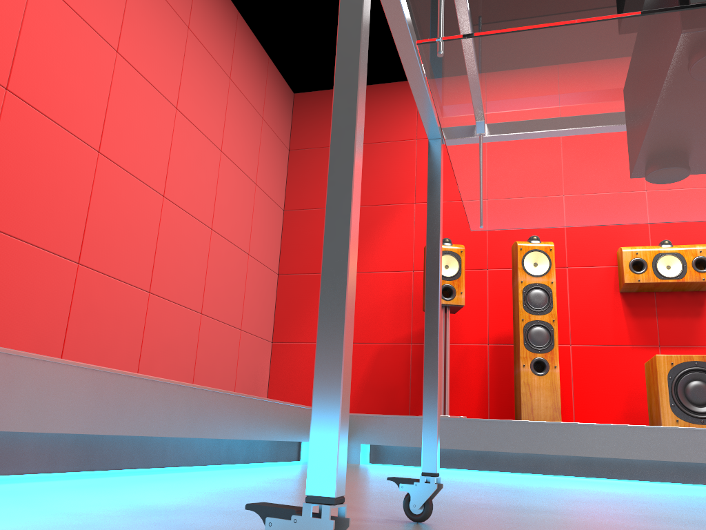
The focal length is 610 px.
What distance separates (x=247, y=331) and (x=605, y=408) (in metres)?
2.25

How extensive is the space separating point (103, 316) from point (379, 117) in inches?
106

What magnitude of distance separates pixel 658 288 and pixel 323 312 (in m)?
3.66

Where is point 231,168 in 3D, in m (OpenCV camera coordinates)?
(-0.76, -0.60, 3.81)

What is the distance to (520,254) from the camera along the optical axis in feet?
11.3

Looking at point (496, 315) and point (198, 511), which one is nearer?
point (198, 511)

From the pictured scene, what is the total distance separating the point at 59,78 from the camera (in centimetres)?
242

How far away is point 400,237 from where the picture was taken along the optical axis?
429cm

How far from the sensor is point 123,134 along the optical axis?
2.79 metres

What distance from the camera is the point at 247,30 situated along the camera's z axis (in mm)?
4095

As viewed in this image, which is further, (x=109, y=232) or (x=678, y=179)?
(x=109, y=232)

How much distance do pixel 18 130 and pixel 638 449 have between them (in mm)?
2927

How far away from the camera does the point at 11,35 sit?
2.20 meters

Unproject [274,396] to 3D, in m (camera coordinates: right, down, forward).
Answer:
(-0.54, 0.91, 4.22)

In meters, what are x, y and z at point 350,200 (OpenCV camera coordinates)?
(0.00, -0.06, 0.53)

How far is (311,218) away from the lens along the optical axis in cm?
453

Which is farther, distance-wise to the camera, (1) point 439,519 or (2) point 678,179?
(1) point 439,519

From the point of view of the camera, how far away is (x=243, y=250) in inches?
155

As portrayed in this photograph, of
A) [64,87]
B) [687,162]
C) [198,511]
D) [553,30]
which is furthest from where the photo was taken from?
[64,87]

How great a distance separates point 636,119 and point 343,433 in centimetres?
48

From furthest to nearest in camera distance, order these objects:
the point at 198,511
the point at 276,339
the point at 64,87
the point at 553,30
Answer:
the point at 276,339 → the point at 64,87 → the point at 198,511 → the point at 553,30

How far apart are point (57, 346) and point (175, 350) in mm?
826

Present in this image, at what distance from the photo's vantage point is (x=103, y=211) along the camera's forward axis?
265cm
